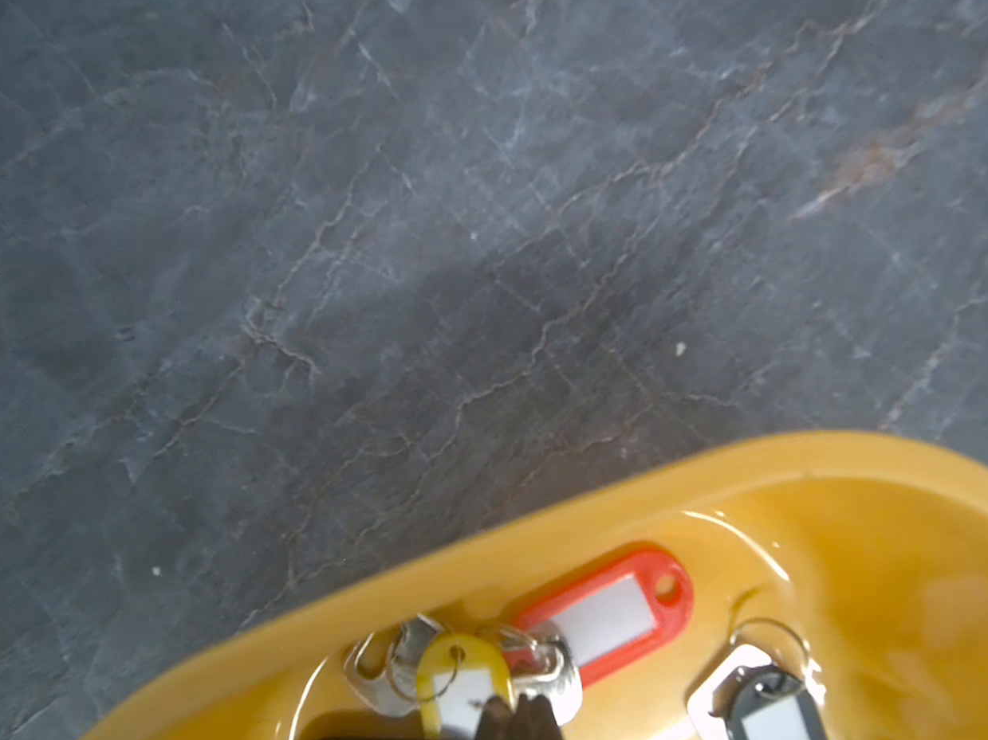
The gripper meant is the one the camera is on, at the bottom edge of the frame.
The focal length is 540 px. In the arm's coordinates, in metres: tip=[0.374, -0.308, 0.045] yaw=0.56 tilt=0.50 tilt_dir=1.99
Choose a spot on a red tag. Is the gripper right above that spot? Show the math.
Red tag: at (623, 612)
Spot straight below the gripper: (505, 652)
Offset right in the image: about 0.028 m
Offset up in the image: about 0.007 m
Image right, in the arm's axes = (cos(yaw), sin(yaw)) = (cos(0.56), sin(0.56)) = (0.847, 0.531)
Image up, in the arm's axes = (-sin(yaw), cos(yaw)) = (-0.531, 0.847)
Move = offset right * image right + offset up * image up = 0.028 * (0.847, 0.531) + 0.007 * (-0.531, 0.847) = (0.020, 0.021) m
New position = tip + move = (0.374, -0.308) + (0.020, 0.021) = (0.394, -0.287) m
Length of the move = sqrt(0.020^2 + 0.021^2) = 0.029 m
Lined up (within 0.02 m)? 0.029 >= 0.02, so no
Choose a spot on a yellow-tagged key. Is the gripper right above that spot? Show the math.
Yellow-tagged key: at (463, 667)
Spot straight below the gripper: (505, 652)
Offset right in the image: about -0.010 m
Offset up in the image: about -0.002 m
Image right, in the arm's axes = (cos(yaw), sin(yaw)) = (cos(0.56), sin(0.56)) = (0.847, 0.531)
Image up, in the arm's axes = (-sin(yaw), cos(yaw)) = (-0.531, 0.847)
Move = offset right * image right + offset up * image up = -0.010 * (0.847, 0.531) + (-0.002) * (-0.531, 0.847) = (-0.007, -0.007) m
New position = tip + move = (0.374, -0.308) + (-0.007, -0.007) = (0.367, -0.315) m
Length of the move = sqrt((-0.007)^2 + (-0.007)^2) = 0.010 m
Lined up (within 0.02 m)? 0.010 < 0.02, so yes
